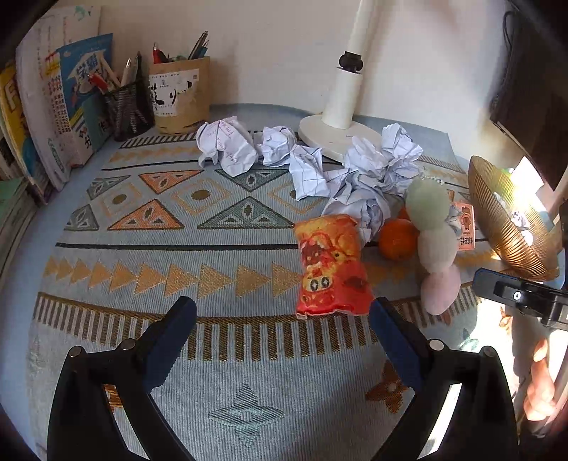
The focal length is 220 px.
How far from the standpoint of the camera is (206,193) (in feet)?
0.684

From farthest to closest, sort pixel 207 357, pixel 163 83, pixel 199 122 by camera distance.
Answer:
pixel 199 122 > pixel 163 83 > pixel 207 357

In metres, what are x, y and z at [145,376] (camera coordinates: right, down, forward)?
(-0.047, 0.048, 0.052)

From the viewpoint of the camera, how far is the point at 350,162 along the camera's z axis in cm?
22.1

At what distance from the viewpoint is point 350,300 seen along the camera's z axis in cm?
12.6

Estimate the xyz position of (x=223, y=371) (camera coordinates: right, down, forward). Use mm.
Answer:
(-36, 84, 114)

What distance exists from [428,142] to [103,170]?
2.025 feet

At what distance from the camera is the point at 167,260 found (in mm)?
157

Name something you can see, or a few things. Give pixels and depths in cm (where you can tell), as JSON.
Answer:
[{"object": "orange", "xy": [397, 239], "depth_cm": 16.1}, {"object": "kraft pen pot", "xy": [179, 96], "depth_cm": 23.4}, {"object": "red snack packet", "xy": [331, 265], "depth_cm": 14.0}, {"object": "books", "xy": [60, 106]}, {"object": "patterned cloth", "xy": [160, 255], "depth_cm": 15.9}, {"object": "crumpled paper balls", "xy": [308, 156], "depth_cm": 21.2}]

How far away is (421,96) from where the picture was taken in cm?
32.2

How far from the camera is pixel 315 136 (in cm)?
27.9

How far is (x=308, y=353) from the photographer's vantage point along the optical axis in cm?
12.8

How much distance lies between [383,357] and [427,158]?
0.402m

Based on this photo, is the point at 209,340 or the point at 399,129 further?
the point at 399,129

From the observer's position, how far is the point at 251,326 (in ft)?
0.446

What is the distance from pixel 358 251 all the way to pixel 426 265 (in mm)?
59

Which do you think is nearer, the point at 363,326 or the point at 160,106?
the point at 363,326

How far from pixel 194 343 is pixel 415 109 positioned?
543mm
